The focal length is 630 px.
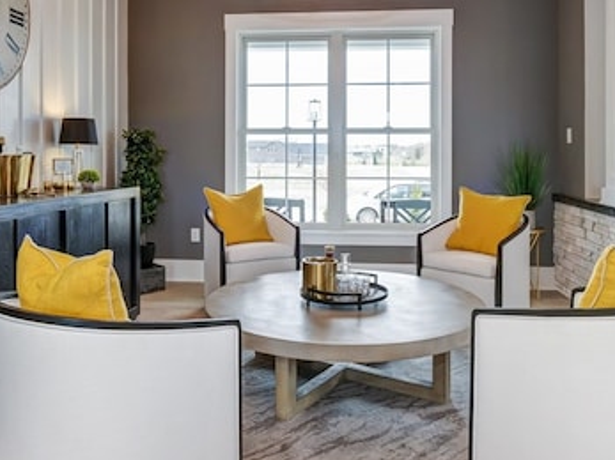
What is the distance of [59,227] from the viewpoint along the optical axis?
11.3 feet

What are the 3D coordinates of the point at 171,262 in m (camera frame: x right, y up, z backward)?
(-1.28, -0.30, -5.93)

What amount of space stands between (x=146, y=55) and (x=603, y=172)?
4.08 m

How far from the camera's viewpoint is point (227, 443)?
74.3 inches

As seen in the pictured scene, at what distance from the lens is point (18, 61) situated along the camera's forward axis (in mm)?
3872

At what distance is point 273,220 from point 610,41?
2693 millimetres

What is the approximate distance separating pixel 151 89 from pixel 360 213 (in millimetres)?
2274

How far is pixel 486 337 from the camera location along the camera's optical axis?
192 cm

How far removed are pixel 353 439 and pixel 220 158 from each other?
12.3 ft

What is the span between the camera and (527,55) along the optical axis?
5454 mm

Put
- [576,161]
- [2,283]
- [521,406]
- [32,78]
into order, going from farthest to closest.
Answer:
[576,161]
[32,78]
[2,283]
[521,406]

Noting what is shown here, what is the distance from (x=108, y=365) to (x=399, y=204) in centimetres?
448

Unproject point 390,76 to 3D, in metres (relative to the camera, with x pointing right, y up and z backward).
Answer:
(0.77, 1.41, -5.72)

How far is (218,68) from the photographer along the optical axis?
18.9ft

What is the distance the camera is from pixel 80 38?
4.80m

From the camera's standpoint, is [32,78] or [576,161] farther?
[576,161]

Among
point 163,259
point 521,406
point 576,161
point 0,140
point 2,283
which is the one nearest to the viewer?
point 521,406

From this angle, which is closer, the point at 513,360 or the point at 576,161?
the point at 513,360

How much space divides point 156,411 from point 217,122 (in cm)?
444

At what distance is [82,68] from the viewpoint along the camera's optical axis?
16.0ft

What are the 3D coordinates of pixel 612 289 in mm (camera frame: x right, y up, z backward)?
(861, -166, -1779)

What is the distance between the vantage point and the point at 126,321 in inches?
65.3

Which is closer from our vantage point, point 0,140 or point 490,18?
point 0,140
